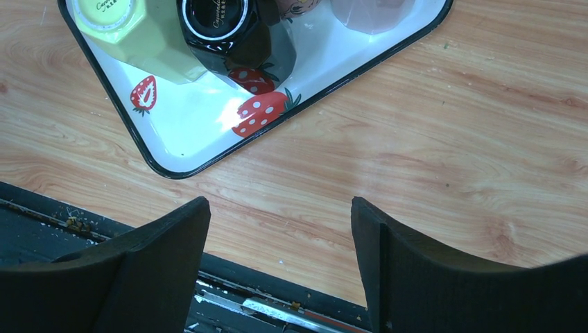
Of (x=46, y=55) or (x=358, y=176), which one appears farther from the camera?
(x=46, y=55)

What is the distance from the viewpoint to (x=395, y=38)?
0.935 feet

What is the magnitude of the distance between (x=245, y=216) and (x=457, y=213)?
0.728 feet

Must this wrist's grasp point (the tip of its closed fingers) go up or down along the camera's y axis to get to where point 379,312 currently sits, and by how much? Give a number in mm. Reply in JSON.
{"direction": "down", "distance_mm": 31}

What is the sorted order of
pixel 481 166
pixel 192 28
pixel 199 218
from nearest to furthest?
pixel 199 218 < pixel 192 28 < pixel 481 166

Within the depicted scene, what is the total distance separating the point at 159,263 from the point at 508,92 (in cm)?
32.8

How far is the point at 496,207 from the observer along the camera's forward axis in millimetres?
293

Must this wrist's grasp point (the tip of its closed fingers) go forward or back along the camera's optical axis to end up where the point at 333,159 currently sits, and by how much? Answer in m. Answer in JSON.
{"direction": "forward", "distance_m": 0.163}

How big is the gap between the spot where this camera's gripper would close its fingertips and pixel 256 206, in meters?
0.185

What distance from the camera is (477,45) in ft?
0.927

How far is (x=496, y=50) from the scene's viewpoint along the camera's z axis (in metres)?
0.280

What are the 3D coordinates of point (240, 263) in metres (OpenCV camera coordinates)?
(-0.058, 0.113, 0.338)

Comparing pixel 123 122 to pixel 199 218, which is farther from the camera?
pixel 123 122

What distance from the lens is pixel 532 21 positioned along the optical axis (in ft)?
0.898

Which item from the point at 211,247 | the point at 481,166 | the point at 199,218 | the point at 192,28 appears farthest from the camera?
the point at 211,247

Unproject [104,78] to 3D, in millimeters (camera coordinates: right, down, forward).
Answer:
(-205, -94, 324)

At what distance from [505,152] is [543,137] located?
0.117ft

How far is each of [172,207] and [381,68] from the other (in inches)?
10.78

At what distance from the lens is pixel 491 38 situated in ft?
0.919

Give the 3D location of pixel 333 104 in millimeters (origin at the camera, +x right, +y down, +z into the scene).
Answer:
(43, -62, 307)

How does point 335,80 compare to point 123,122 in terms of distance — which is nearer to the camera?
point 335,80

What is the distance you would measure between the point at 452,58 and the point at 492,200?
145 mm

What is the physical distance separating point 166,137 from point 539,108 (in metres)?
0.380

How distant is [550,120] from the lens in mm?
279

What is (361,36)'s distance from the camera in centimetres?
29.4

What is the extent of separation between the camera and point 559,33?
10.70 inches

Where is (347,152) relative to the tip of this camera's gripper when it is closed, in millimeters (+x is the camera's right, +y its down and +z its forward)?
(64, -32, 160)
